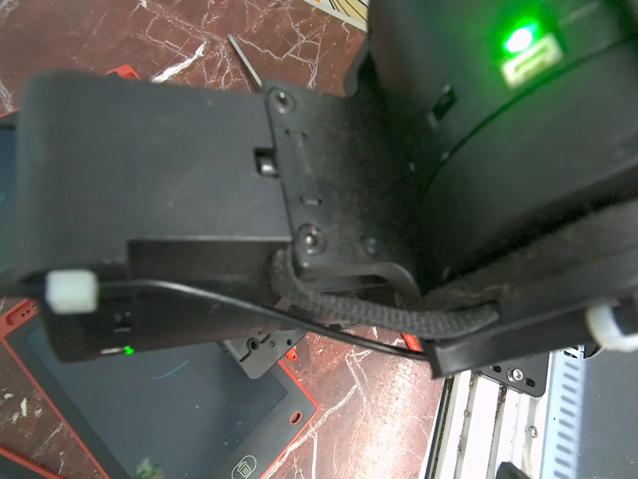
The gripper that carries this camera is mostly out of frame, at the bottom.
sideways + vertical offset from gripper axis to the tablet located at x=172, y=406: 12.2 centimeters to the left and 10.8 centimeters down
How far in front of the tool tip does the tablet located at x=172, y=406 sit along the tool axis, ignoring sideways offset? approx. 13.2 centimeters
